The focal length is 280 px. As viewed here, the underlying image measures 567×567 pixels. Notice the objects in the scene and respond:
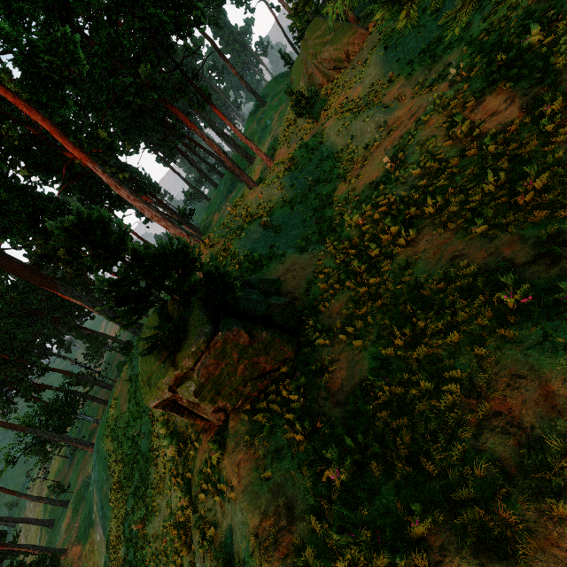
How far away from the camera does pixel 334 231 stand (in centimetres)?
1382

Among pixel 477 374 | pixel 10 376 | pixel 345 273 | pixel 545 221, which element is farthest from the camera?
pixel 10 376

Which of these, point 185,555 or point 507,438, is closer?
point 507,438

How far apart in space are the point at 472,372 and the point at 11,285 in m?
72.2

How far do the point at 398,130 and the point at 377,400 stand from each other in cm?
1358

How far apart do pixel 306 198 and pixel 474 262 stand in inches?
484

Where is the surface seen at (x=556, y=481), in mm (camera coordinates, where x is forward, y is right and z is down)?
(3432, 3308, 2397)

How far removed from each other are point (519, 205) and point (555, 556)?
20.3ft

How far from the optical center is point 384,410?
18.4ft

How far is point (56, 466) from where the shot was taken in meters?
64.4

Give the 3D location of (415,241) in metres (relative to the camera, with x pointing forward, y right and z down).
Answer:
(8.04, 3.73, -1.19)

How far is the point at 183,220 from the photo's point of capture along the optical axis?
48.2 meters

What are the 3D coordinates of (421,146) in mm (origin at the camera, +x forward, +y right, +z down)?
(10172, 4943, -4911)

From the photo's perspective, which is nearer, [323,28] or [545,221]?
[545,221]

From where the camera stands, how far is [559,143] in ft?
21.7

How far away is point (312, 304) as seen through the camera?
31.8 ft

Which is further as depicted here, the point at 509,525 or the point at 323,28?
the point at 323,28

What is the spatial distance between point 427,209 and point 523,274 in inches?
145

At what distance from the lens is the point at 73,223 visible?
5.91m

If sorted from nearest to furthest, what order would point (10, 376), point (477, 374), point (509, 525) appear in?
1. point (509, 525)
2. point (477, 374)
3. point (10, 376)

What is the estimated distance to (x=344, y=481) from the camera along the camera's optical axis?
5.07 metres

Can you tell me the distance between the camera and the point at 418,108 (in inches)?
537

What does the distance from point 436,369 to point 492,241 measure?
128 inches
